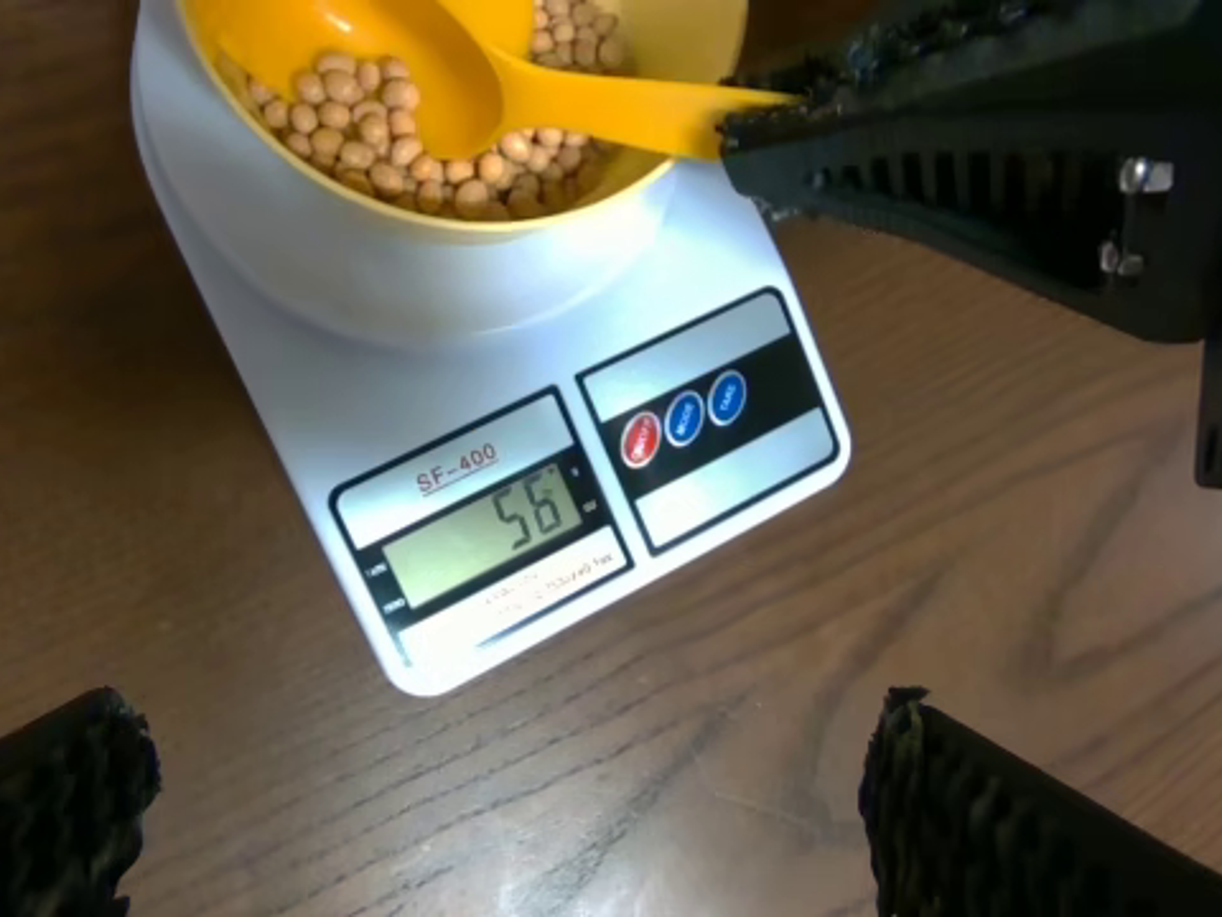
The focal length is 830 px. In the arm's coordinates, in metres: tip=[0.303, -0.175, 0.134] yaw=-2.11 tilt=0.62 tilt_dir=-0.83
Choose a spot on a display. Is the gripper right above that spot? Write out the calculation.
Display: pixel (520, 513)
Where the gripper would land: (420, 647)
Offset right in the picture ≈ 0.026 m
Offset up in the picture ≈ 0.036 m
Picture right, in the arm's axes = (cos(yaw), sin(yaw)) = (cos(-2.11), sin(-2.11)) = (-0.513, -0.858)
Picture up, in the arm's axes = (-sin(yaw), cos(yaw)) = (0.858, -0.513)
Move = offset right × picture right + offset up × picture up = 0.026 × (-0.513, -0.858) + 0.036 × (0.858, -0.513) = (0.018, -0.041) m
New position = tip + move = (0.303, -0.175) + (0.018, -0.041) = (0.321, -0.216) m
Length of the move = √(0.018² + (-0.041)²) = 0.045 m
Lined up (within 0.02 m)? 0.045 ≥ 0.02, so no
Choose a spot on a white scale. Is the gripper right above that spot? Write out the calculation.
White scale: pixel (538, 459)
Where the gripper would land: (420, 647)
Offset right in the picture ≈ 0.030 m
Offset up in the picture ≈ 0.051 m
Picture right, in the arm's axes = (cos(yaw), sin(yaw)) = (cos(-2.11), sin(-2.11)) = (-0.513, -0.858)
Picture up, in the arm's axes = (-sin(yaw), cos(yaw)) = (0.858, -0.513)
Move = offset right × picture right + offset up × picture up = 0.030 × (-0.513, -0.858) + 0.051 × (0.858, -0.513) = (0.028, -0.052) m
New position = tip + move = (0.303, -0.175) + (0.028, -0.052) = (0.331, -0.227) m
Length of the move = √(0.028² + (-0.052)²) = 0.059 m
Lined up (within 0.02 m)? 0.059 ≥ 0.02, so no
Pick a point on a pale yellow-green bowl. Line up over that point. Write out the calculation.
Pale yellow-green bowl: pixel (701, 47)
Where the gripper would land: (420, 647)
Offset right in the picture ≈ 0.056 m
Offset up in the picture ≈ 0.141 m
Picture right, in the arm's axes = (cos(yaw), sin(yaw)) = (cos(-2.11), sin(-2.11)) = (-0.513, -0.858)
Picture up, in the arm's axes = (-sin(yaw), cos(yaw)) = (0.858, -0.513)
Move = offset right × picture right + offset up × picture up = 0.056 × (-0.513, -0.858) + 0.141 × (0.858, -0.513) = (0.092, -0.120) m
New position = tip + move = (0.303, -0.175) + (0.092, -0.120) = (0.395, -0.295) m
Length of the move = √(0.092² + (-0.120)²) = 0.151 m
Already lined up (within 0.02 m)? 0.151 ≥ 0.02, so no
